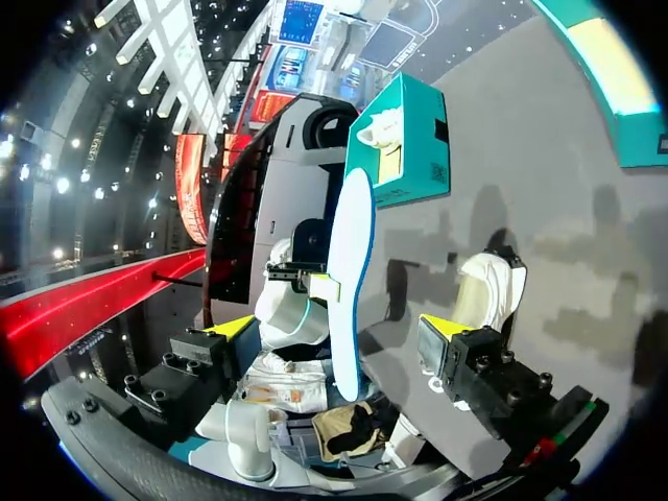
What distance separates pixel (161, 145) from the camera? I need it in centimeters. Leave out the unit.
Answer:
450.5
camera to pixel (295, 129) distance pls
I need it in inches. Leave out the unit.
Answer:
100.5
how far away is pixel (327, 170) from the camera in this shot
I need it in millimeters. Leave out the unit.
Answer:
2693
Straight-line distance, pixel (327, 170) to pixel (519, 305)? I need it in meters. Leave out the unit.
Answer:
2.658
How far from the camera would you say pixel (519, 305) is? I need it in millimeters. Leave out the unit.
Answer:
263
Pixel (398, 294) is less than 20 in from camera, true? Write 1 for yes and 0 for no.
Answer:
0
